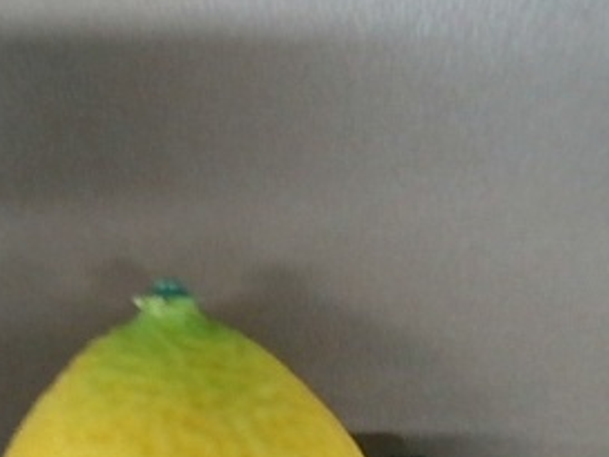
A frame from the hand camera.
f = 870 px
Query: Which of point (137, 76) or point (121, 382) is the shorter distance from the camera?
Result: point (121, 382)
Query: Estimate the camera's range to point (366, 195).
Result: approx. 5.8 inches
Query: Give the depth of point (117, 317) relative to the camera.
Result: approx. 5.9 inches
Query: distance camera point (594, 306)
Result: approx. 6.1 inches
